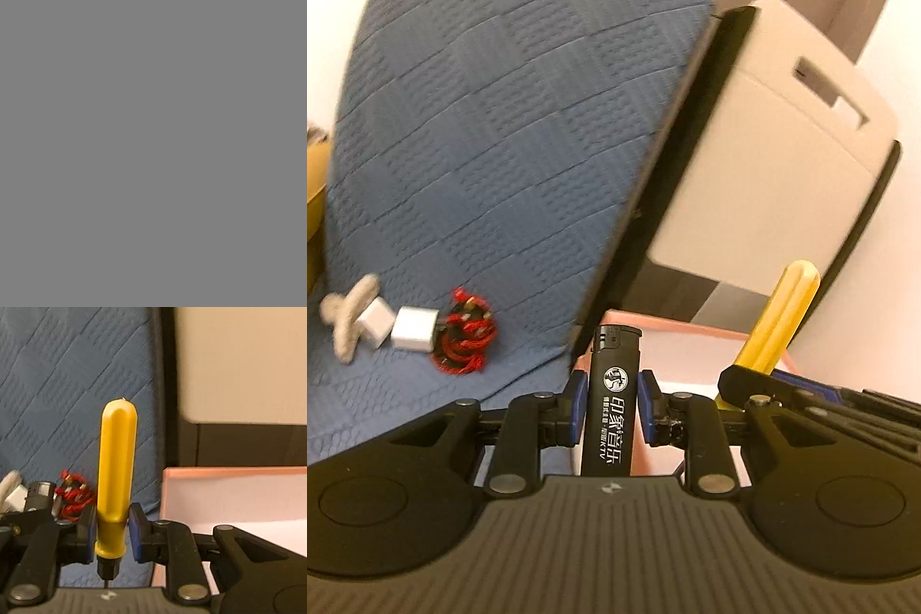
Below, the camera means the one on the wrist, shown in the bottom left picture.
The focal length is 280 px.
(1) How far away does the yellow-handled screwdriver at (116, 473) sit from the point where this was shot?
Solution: 11.1 cm
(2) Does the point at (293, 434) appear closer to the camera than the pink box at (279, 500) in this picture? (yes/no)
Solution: no
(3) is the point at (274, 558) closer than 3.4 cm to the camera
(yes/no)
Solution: no
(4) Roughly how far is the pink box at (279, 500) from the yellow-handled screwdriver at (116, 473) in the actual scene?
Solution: 37.3 cm
